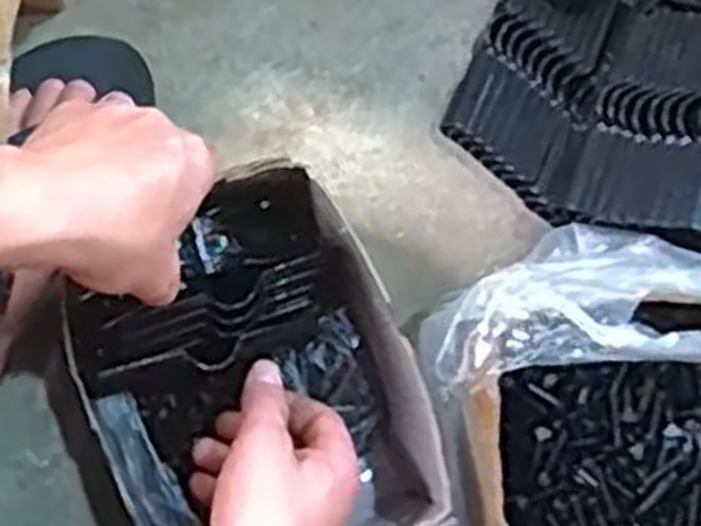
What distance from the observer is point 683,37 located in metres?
0.656

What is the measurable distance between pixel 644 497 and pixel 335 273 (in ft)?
0.656

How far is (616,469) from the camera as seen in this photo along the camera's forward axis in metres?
0.629

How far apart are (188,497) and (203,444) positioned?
2.8 cm

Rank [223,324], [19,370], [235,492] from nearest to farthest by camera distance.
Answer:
1. [235,492]
2. [223,324]
3. [19,370]

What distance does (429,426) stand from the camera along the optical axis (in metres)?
0.587

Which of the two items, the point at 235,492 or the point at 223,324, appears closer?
the point at 235,492

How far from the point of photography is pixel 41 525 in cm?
62.8

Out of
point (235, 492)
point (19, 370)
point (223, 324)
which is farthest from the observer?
point (19, 370)

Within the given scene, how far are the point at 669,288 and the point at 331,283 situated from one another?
6.67 inches

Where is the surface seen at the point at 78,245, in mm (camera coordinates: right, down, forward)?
(-104, -6, 409)

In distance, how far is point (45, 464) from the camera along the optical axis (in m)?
0.634

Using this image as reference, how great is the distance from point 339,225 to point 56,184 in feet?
0.756

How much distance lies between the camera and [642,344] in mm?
544

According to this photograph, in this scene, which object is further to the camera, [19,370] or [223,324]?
[19,370]

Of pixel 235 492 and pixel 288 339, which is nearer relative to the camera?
pixel 235 492

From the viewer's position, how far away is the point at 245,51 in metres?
0.684

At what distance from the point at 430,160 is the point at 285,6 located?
0.134m

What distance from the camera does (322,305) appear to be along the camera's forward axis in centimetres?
61.2

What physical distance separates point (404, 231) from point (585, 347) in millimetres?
162

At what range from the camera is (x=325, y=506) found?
1.678 feet

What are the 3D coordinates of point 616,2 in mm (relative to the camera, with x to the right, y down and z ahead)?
(156, -157, 676)

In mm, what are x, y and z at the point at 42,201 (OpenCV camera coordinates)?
(-117, -23, 402)
